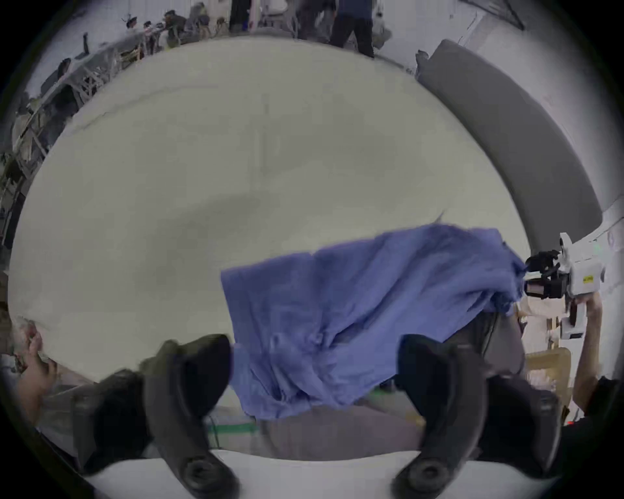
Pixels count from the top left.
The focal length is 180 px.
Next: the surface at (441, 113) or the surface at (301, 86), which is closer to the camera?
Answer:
the surface at (301, 86)
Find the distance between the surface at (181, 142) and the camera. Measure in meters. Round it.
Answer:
0.23m
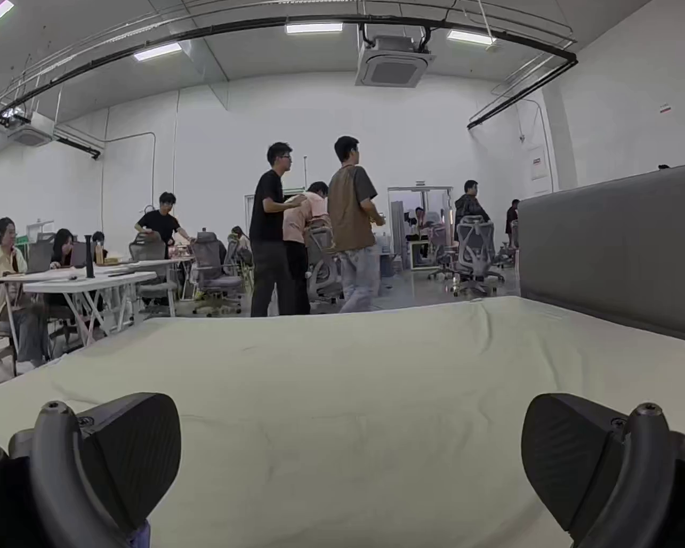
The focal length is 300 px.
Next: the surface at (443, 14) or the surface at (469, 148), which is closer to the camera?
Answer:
the surface at (443, 14)
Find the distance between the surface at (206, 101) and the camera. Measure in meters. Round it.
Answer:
6.63m
